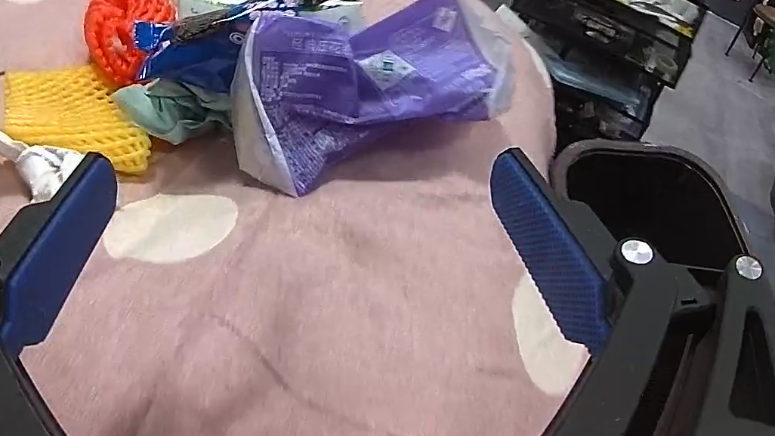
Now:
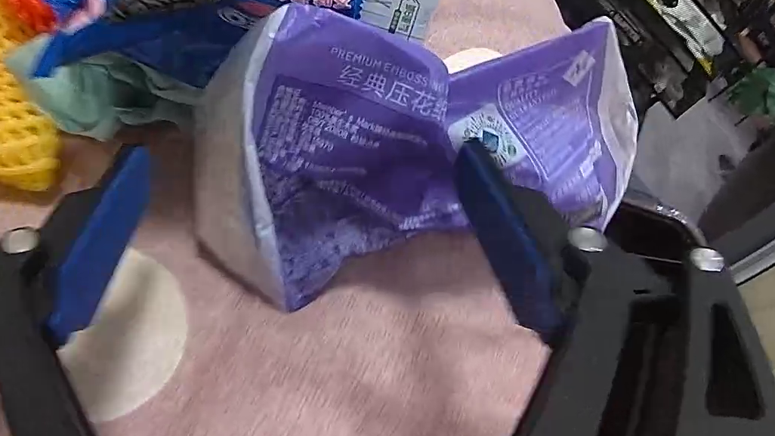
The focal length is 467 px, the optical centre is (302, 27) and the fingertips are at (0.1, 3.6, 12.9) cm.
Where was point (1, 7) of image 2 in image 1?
[100, 78]
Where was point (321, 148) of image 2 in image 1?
[290, 83]
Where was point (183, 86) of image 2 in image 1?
[220, 96]
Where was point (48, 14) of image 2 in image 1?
[135, 68]
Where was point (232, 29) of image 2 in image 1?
[238, 45]
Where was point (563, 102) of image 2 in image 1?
[445, 44]
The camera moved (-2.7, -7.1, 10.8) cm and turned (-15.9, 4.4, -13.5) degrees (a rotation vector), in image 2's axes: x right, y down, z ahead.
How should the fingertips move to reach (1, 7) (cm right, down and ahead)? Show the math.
Same point in image 1: (100, 78)
Lens distortion: noticeable, but triangulation still works here
Corrected for the turn = (100, 78) rotated by (15.9, -4.4, 13.5) degrees = (60, -108)
Disparity in y = -108 - 7 = -115 px
Pixels from centre = -108 - 27 = -135 px
Depth = (focal length * move down - pixels from centre * move ahead) / disparity = (467 * (-7.1) - (-135) * 10.8) / (-115) = (-3315.7 - (-1458)) / (-115) = -1857.7 / (-115) = 16.2 cm
Right of the camera ≈ -12.4 cm
Down from the camera ≈ -0.8 cm
Offset = (right, down, depth) - fingertips = (-12.4, -0.8, 16.2) - (0.1, 3.6, 12.9) = (-12.5, -4.4, 3.3) cm
Would the fingertips close on that exact spot? no
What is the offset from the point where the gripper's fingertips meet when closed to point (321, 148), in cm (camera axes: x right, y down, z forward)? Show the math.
Same point in image 1: (290, 83)
Lens distortion: small
Corrected for the turn = (290, 83) rotated by (15.9, -4.4, 13.5) degrees = (256, -55)
Disparity in y = -55 - 148 = -203 px
Pixels from centre = -55 - 27 = -82 px
Depth = (focal length * move down - pixels from centre * move ahead) / disparity = (467 * (-7.1) - (-82) * 10.8) / (-203) = (-3315.7 - (-885.6)) / (-203) = -2430.1 / (-203) = 12.0 cm
Right of the camera = (x - centre x) * depth / focal length = (321 - 302) * 12.0 / 467 = 0.5 cm
Down from the camera = (y - centre y) * depth / focal length = (148 - 27) * 12.0 / 467 = 3.1 cm
Offset = (right, down, depth) - fingertips = (0.5, 3.1, 12.0) - (0.1, 3.6, 12.9) = (0.4, -0.5, -0.9) cm
Would the fingertips close on that exact spot? yes
